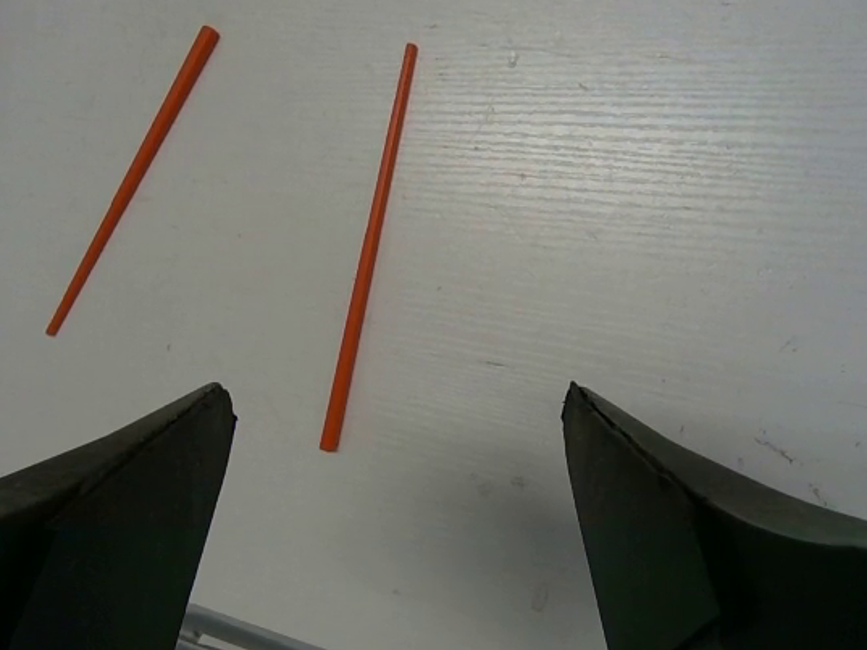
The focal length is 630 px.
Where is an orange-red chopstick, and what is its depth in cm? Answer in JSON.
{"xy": [205, 39], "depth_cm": 30.4}
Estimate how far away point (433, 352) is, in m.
0.283
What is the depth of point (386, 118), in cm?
28.2
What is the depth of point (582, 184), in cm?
25.8
